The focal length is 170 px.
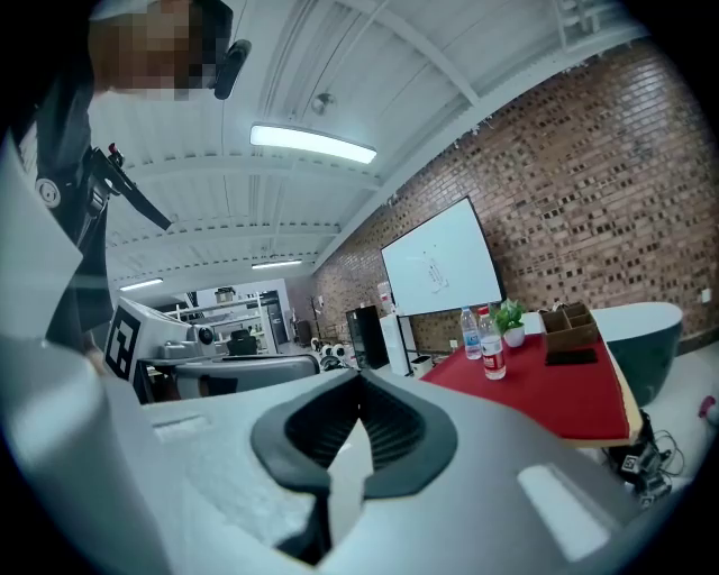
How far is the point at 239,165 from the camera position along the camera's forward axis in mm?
1404

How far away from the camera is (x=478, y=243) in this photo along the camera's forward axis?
1.203 meters

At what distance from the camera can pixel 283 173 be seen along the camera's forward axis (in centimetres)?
172.1

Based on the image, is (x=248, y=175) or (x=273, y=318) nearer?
(x=248, y=175)

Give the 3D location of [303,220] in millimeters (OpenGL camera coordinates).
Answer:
(-1141, 1341, -3218)

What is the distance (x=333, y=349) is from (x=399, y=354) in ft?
5.931

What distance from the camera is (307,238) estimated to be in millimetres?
3981

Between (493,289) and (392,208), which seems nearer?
(493,289)

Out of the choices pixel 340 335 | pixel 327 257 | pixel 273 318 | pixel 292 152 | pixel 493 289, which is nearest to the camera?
pixel 493 289

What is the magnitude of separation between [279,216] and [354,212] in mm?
1406

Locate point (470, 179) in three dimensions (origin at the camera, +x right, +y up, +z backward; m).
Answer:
(1.110, 1.089, -1.367)

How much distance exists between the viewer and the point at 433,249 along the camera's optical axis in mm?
1567

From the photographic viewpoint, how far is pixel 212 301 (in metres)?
4.720

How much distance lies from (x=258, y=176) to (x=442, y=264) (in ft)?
8.075

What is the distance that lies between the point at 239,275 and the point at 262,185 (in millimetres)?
3218

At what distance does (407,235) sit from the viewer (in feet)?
5.919

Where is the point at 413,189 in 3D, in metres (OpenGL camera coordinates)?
(0.690, 1.255, -1.952)

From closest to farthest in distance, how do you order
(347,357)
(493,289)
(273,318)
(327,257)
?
1. (493,289)
2. (347,357)
3. (327,257)
4. (273,318)

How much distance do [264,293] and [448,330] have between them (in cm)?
547.3

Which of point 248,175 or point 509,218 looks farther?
point 248,175

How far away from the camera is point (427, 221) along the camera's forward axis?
1565mm

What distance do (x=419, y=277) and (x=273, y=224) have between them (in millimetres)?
2718

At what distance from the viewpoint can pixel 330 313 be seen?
4.692 metres
